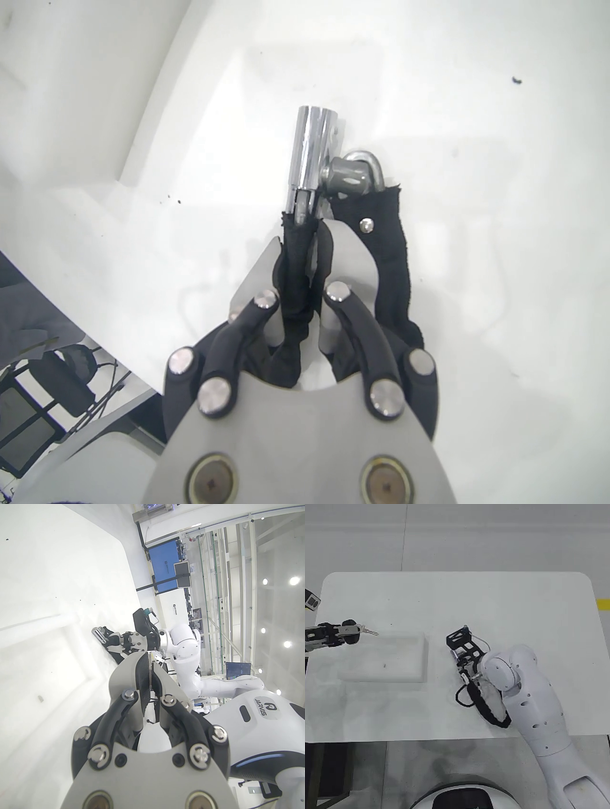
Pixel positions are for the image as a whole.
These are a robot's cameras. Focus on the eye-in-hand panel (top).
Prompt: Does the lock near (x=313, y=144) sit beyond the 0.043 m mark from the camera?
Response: yes

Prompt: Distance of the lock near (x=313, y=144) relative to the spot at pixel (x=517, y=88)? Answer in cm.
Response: 9.0 cm

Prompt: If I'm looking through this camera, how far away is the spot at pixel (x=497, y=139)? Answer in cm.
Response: 9.5 cm

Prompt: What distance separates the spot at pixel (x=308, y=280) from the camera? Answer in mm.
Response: 114 mm

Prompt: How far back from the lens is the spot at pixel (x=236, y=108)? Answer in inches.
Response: 4.6 in

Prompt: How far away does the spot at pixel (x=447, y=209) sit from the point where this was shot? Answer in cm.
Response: 10.9 cm

